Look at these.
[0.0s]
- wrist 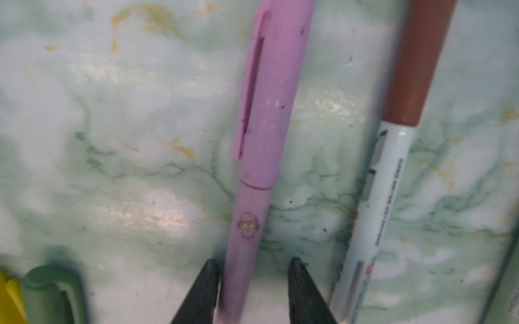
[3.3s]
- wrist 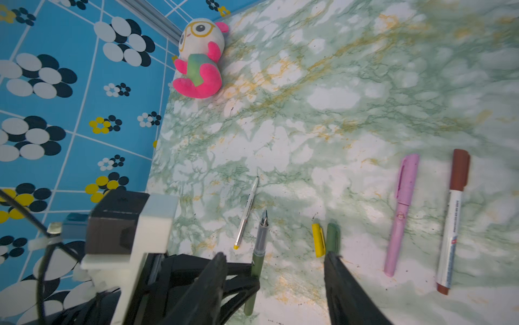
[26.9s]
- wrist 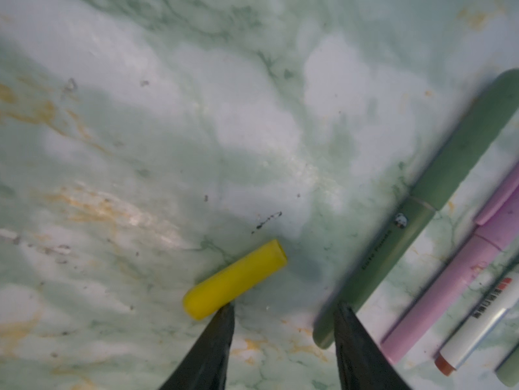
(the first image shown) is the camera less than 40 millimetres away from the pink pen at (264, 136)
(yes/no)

No.

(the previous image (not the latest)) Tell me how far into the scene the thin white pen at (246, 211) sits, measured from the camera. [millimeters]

The distance from the camera to the thin white pen at (246, 211) is 334 millimetres.

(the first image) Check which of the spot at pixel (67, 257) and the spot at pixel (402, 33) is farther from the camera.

Comparing how far the spot at pixel (67, 257) and the spot at pixel (402, 33) are from the camera, the farther is the spot at pixel (67, 257).

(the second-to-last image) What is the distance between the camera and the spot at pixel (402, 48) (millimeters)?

The z-distance from the camera to the spot at pixel (402, 48) is 252 millimetres.

